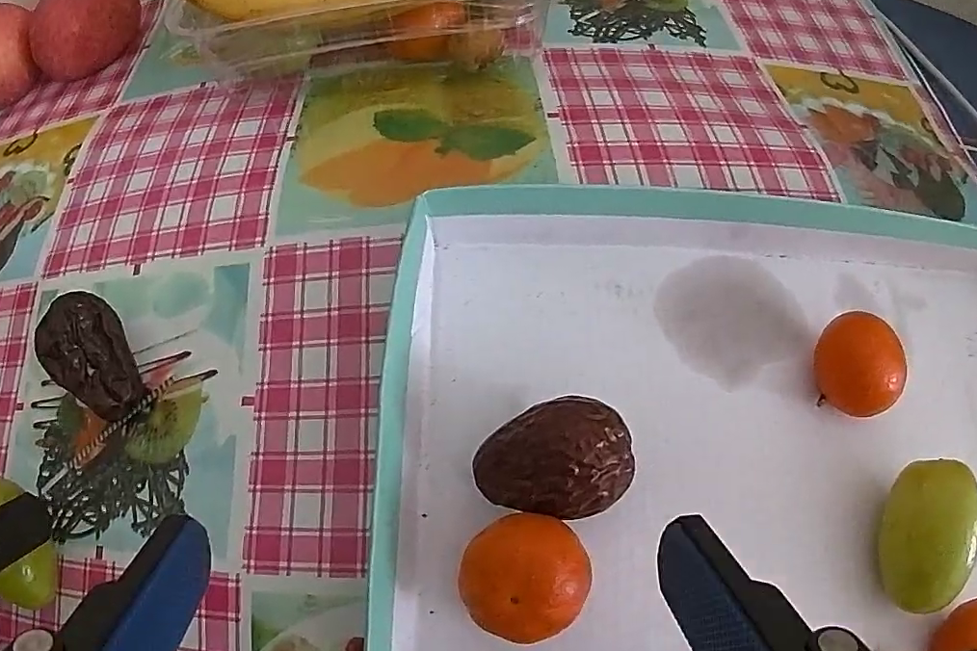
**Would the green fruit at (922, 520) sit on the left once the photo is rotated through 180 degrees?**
Yes.

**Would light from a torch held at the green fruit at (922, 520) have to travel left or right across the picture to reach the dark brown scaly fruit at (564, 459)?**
Left.

